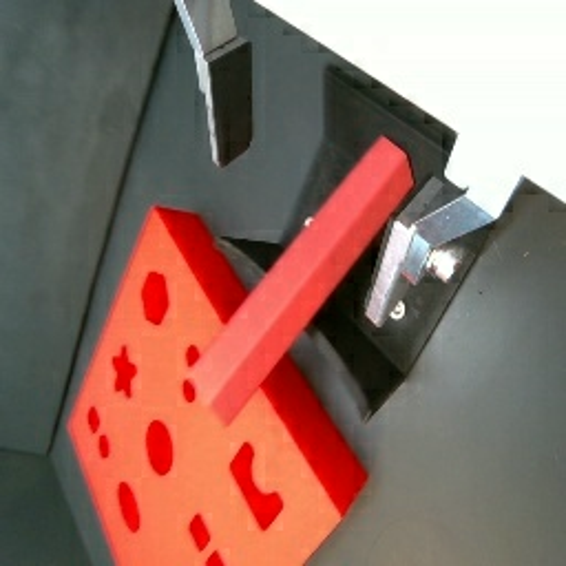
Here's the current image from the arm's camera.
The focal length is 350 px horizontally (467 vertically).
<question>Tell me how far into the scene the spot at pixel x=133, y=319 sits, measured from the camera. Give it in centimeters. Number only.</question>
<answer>30.9</answer>
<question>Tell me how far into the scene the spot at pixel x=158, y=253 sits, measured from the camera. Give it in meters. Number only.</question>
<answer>0.289</answer>
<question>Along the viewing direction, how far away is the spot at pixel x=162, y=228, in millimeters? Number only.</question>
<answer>285</answer>
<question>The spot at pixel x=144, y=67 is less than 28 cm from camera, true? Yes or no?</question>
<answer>No.</answer>
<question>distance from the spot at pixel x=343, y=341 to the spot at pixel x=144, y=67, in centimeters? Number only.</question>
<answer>29.8</answer>
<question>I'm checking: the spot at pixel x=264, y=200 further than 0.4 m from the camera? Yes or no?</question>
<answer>No.</answer>
